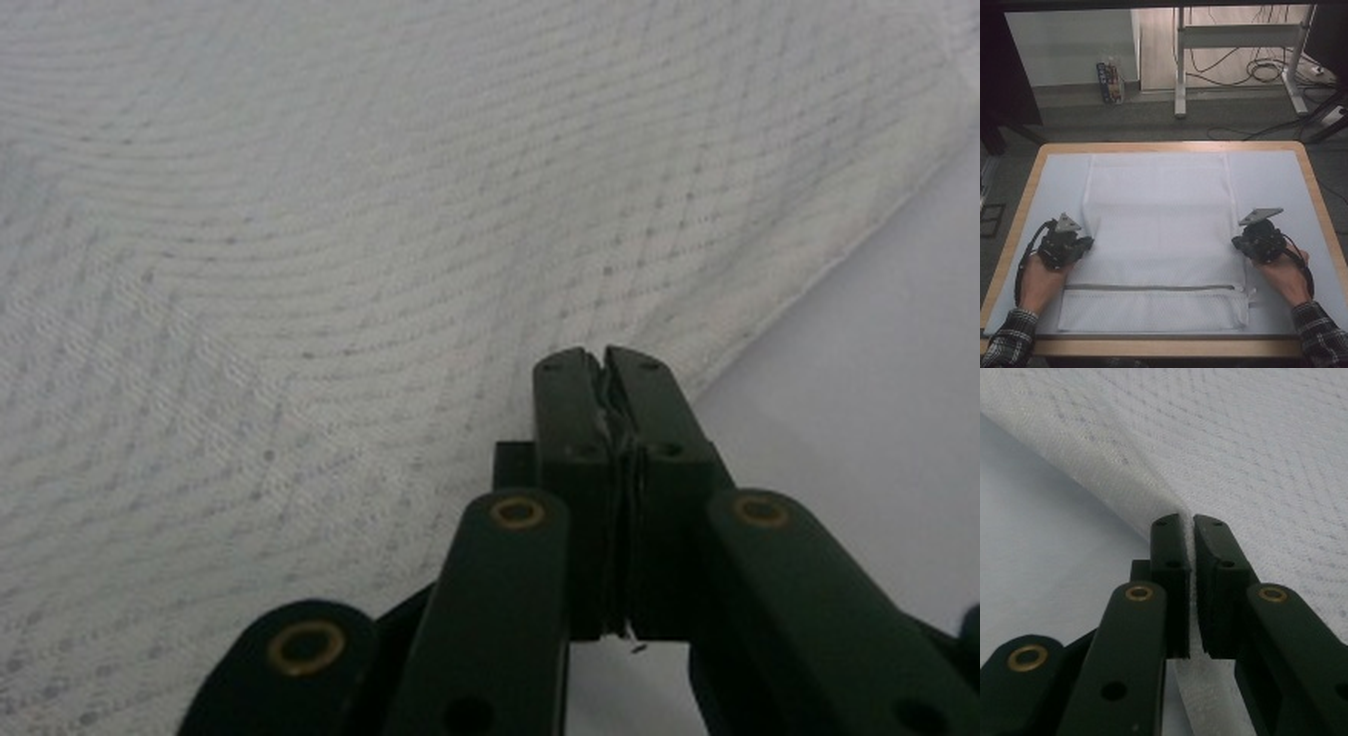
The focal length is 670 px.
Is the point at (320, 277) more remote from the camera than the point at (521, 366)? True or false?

true

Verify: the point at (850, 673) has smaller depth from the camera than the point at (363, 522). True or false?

true

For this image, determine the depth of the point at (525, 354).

5.2 inches

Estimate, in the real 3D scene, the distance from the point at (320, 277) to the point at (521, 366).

2.3 inches

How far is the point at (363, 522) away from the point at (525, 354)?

1.7 inches

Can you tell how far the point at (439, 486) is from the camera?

4.7 inches

